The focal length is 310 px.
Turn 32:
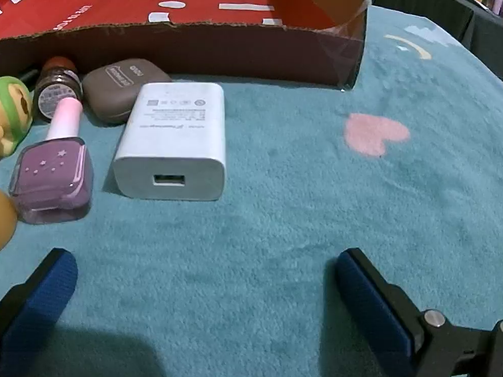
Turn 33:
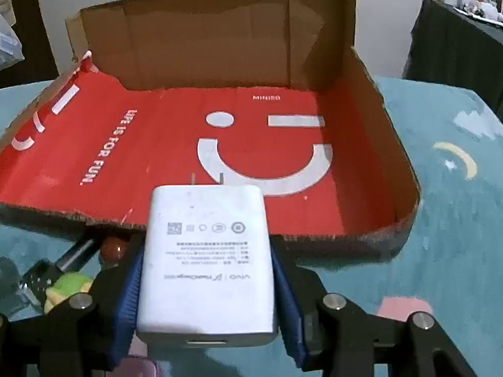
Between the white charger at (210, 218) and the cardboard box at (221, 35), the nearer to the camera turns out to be the white charger.
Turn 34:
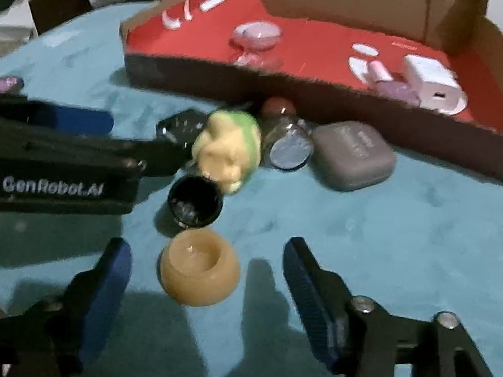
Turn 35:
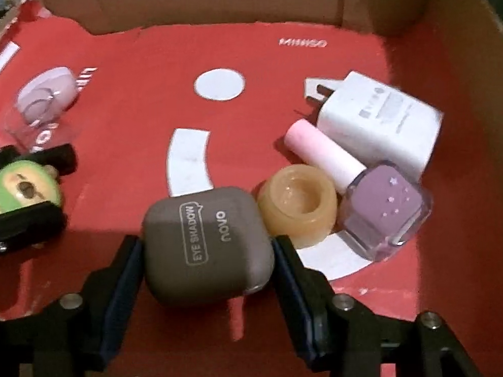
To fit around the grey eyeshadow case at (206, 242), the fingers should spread 1.9 inches.
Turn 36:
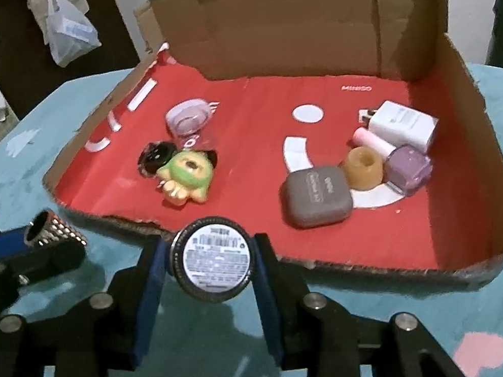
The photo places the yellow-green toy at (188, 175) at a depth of 10.1 inches.
